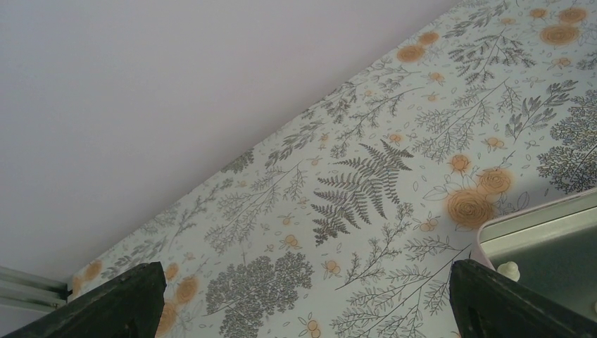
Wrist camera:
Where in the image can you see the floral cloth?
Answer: (x=366, y=183)
